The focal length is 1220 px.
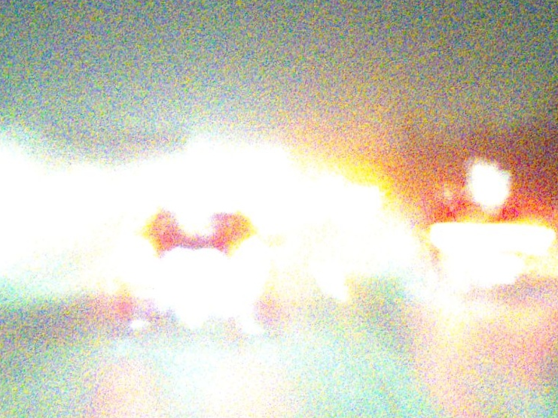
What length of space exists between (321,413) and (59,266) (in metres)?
3.96

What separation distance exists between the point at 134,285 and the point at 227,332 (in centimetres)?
97

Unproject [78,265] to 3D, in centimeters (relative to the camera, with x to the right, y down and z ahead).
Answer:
(-186, 50, 1143)

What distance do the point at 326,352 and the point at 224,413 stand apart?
10.3ft

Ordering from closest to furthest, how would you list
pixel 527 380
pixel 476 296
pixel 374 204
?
1. pixel 527 380
2. pixel 476 296
3. pixel 374 204

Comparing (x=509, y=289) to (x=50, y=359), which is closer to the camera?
(x=50, y=359)

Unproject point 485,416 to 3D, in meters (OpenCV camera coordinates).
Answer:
(1.40, 1.34, 8.19)

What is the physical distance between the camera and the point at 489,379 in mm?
10355

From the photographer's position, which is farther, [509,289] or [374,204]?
[374,204]

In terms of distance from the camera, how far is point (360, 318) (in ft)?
48.3

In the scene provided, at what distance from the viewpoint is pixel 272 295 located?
11505 millimetres

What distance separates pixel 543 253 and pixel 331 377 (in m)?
8.64

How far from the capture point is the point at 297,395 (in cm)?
891

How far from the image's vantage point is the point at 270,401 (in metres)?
8.70

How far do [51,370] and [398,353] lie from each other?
128 inches

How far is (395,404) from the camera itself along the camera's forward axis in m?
8.59

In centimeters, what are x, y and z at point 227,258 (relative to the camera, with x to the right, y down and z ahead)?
(-48, 44, 1150)

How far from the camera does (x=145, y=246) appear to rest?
447 inches

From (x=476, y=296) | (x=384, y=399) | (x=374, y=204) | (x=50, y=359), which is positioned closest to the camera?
(x=384, y=399)

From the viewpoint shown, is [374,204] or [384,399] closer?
[384,399]

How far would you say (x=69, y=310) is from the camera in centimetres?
1139

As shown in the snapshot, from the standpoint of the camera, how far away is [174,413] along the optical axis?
27.2 ft

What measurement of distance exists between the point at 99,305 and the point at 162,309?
1.94 ft
